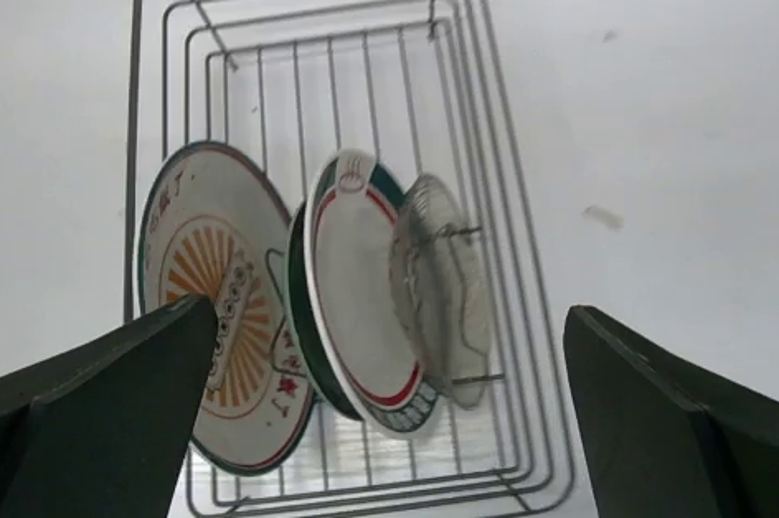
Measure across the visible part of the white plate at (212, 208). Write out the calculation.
Physical size ≈ 18.7 cm
Edge pixels: (198, 144), (244, 474)
Size in pixels = √((244 - 198)² + (474 - 144)²) = 333 px
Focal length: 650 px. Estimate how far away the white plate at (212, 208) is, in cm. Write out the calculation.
Depth = focal length × physical size / size in pixels = 650 × 18.7 / 333 = 36.5 cm
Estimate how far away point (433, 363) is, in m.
0.431
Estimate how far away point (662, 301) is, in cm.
47.8
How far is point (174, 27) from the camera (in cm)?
58.3
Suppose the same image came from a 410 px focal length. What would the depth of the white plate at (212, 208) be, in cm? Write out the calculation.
Depth = focal length × physical size / size in pixels = 410 × 18.7 / 333 = 23.0 cm
